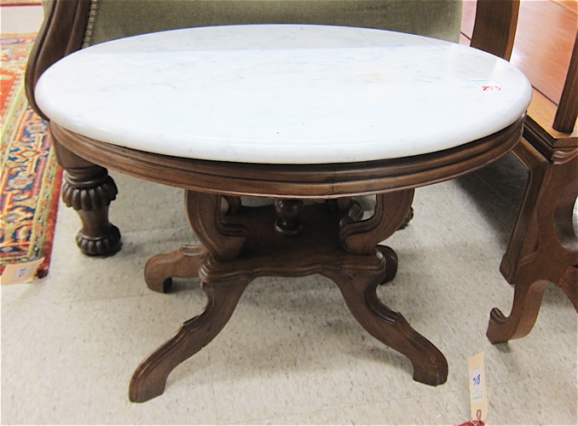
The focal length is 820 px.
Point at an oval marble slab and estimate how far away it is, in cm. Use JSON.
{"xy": [285, 93], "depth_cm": 119.3}
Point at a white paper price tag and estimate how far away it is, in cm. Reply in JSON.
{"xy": [477, 387], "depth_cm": 140.3}
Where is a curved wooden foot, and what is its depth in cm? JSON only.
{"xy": [186, 340], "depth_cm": 143.2}
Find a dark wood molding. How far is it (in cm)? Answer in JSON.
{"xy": [296, 175], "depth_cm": 108.2}
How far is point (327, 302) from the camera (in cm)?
167.6
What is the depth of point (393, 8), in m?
1.73
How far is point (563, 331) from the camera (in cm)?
160.6
